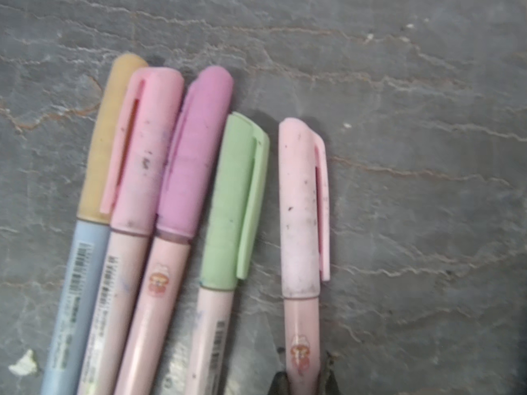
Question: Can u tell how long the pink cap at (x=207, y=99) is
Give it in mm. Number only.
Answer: 58

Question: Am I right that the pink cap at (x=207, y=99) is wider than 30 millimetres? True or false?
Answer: False

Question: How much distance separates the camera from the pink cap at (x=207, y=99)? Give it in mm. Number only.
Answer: 98

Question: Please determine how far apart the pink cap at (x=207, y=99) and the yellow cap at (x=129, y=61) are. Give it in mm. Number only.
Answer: 32

